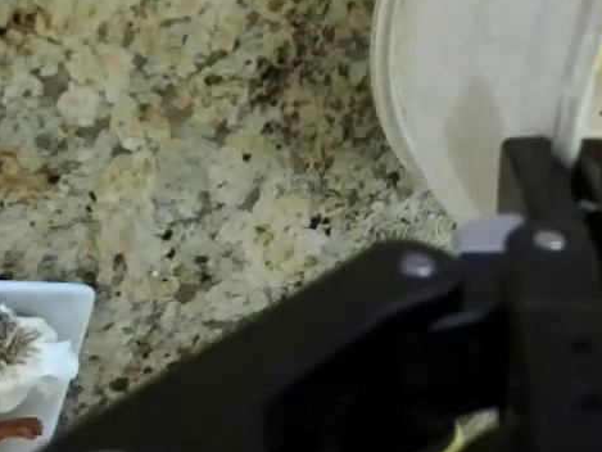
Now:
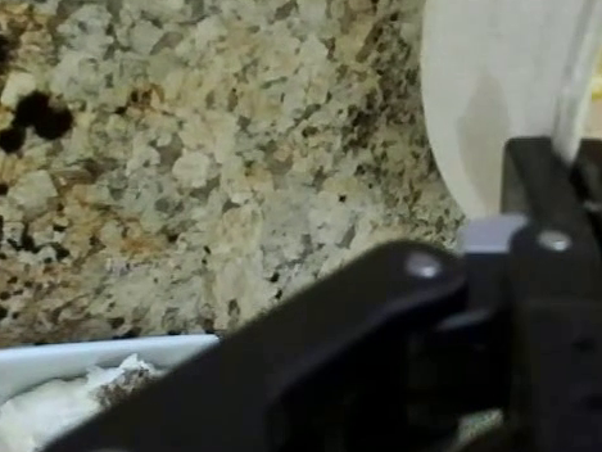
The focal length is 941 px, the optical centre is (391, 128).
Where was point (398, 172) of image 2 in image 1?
[310, 136]
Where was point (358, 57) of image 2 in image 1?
[271, 5]
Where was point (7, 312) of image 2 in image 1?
out of view
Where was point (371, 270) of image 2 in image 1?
on the gripper
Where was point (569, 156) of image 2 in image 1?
on the gripper
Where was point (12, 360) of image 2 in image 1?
out of view
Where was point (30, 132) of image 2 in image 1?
out of view
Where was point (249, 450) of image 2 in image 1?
on the gripper
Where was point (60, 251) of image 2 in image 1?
out of view
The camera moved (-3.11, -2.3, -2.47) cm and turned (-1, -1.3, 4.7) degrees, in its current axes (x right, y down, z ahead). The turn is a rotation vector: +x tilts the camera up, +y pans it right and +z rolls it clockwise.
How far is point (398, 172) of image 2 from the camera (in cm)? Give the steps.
Match in image 1: (310, 136)
Lens distortion: small
With the camera's turn undone = (310, 136) rotated by (1, 1.3, -4.7) degrees = (332, 125)
Parallax in x = 332 - 398 = -66 px
Pixels from centre = 332 - 391 = -59 px
Depth = (focal length * move right - pixels from centre * move ahead) / parallax = (941 * (-3.11) - (-59) * (-2.47)) / (-66) = (-2926.51 - 145.73) / (-66) = -3072.24 / (-66) = 46.5 cm
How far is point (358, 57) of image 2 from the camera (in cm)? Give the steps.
Match in image 1: (271, 5)
Lens distortion: small
With the camera's turn undone = (271, 5) rotated by (1, 1.3, -4.7) degrees = (282, -2)
Parallax in x = 282 - 358 = -76 px
Pixels from centre = 282 - 391 = -109 px
Depth = (focal length * move right - pixels from centre * move ahead) / parallax = (941 * (-3.11) - (-109) * (-2.47)) / (-76) = (-2926.51 - 269.23) / (-76) = -3195.74 / (-76) = 42.0 cm
